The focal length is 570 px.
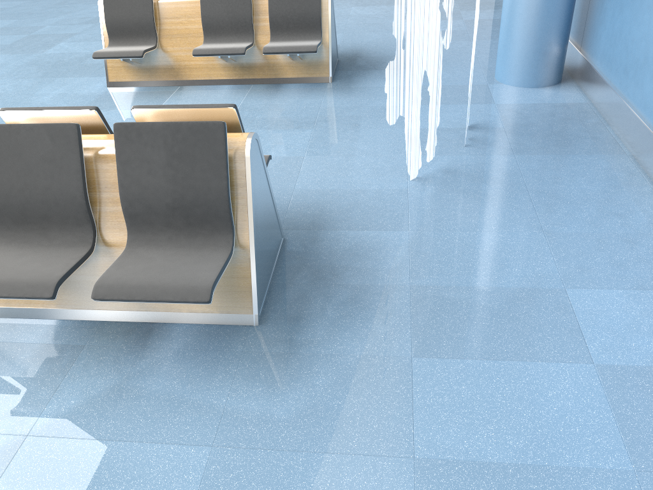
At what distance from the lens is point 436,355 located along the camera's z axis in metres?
2.41

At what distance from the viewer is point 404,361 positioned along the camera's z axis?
2389 millimetres

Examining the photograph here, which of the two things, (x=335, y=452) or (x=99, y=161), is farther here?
(x=99, y=161)

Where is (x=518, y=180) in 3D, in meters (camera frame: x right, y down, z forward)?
(1.23, -0.42, 3.63)

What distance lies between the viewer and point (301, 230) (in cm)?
328

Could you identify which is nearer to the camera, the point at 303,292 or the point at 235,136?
the point at 235,136

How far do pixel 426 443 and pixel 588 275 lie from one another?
131 cm

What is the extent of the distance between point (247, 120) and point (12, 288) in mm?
2791

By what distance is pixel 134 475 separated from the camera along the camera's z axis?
2.01 m

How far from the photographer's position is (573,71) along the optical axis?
5131mm

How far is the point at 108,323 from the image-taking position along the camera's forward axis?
106 inches

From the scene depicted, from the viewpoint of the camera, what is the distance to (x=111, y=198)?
8.39 feet

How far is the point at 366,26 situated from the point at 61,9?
535 cm

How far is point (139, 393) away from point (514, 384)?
1.52m

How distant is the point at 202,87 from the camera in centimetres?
554

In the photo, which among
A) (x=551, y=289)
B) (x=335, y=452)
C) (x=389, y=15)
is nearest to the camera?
(x=335, y=452)

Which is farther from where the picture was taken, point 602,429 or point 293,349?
point 293,349

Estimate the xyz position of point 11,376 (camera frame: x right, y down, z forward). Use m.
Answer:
(-1.36, 0.57, 2.45)

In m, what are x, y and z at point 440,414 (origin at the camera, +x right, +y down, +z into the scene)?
(0.44, 0.64, 2.15)

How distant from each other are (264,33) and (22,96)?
2510 mm

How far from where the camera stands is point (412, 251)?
120 inches

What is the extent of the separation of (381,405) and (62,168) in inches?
66.8

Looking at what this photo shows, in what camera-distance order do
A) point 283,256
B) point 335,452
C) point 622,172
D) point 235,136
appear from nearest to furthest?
1. point 335,452
2. point 235,136
3. point 283,256
4. point 622,172
